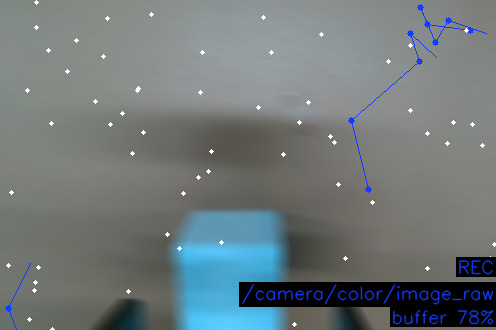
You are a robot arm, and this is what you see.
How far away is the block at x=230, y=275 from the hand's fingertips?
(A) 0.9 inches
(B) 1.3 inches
(B) 1.3 inches

